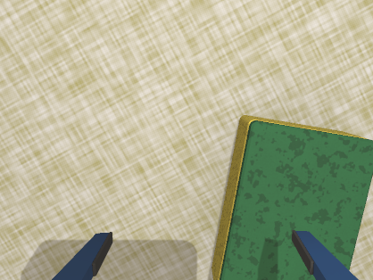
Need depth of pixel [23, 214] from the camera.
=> 19.0 centimeters.
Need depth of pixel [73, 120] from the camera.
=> 18.1 centimeters.
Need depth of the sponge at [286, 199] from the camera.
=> 15.3 centimeters.
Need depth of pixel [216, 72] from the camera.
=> 17.7 centimeters.
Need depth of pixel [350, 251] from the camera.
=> 15.7 centimeters.
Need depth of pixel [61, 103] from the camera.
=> 18.0 centimeters.
